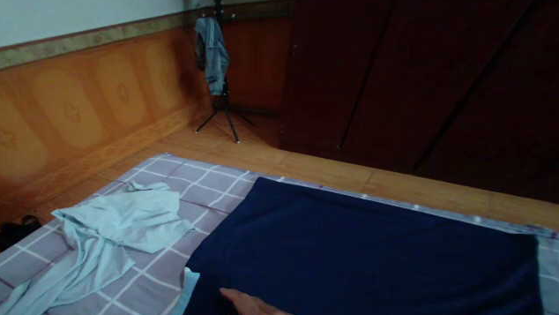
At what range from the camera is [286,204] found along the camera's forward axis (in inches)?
18.92

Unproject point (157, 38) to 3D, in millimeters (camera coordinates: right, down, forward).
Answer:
(-735, -967, 1693)

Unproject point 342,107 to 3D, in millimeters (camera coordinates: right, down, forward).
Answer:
(283, -312, 1569)

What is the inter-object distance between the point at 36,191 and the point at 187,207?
54.52 inches

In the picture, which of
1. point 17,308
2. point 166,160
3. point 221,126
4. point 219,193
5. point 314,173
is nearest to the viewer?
point 17,308

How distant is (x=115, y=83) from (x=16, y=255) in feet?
4.937

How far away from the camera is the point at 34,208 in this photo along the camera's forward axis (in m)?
1.221

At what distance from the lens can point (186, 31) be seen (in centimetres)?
191.2

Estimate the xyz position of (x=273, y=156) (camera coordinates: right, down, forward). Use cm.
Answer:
(-4.3, -0.4, 184.8)

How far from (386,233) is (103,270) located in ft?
1.363

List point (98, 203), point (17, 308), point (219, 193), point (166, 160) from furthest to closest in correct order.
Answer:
point (166, 160), point (219, 193), point (98, 203), point (17, 308)

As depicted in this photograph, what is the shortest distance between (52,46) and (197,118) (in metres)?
1.184

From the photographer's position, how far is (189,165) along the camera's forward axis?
1.931ft

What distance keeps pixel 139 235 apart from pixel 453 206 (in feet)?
4.841

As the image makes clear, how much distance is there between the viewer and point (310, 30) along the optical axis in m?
1.391

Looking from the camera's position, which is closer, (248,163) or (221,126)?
(248,163)

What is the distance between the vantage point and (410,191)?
163.1 cm

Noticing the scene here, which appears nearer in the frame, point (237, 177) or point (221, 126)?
point (237, 177)

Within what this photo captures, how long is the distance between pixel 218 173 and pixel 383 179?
1.348m

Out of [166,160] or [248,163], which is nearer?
[166,160]

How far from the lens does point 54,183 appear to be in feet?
4.255

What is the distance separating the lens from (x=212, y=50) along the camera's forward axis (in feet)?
5.191

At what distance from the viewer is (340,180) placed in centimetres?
162.6
